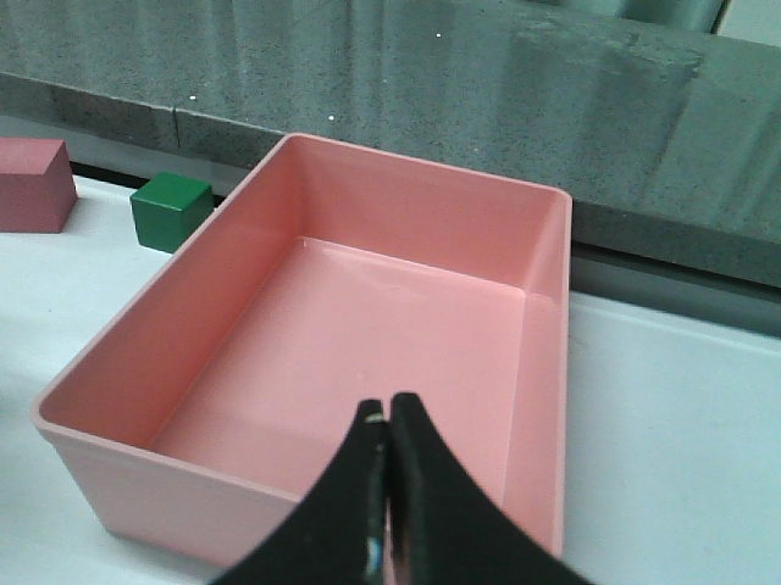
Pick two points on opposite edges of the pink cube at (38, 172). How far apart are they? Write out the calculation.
Real span ≈ 7.9 cm
Edges: (38, 139), (38, 232)
Apparent span = 232 - 139 = 93 px
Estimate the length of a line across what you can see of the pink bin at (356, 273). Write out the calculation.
Real span ≈ 25.5 cm
Edges: (88, 345), (565, 358)
Apparent span = sqrt((565 - 88)^2 + (358 - 345)^2) = 477 px
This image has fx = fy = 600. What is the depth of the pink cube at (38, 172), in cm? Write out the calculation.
Depth = focal length * real span / apparent span = 600 * 7.9 / 93 = 51.0 cm
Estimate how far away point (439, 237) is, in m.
0.53
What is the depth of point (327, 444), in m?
0.39
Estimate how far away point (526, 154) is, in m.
0.55
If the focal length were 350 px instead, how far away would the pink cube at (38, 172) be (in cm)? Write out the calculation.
Depth = focal length * real span / apparent span = 350 * 7.9 / 93 = 29.7 cm
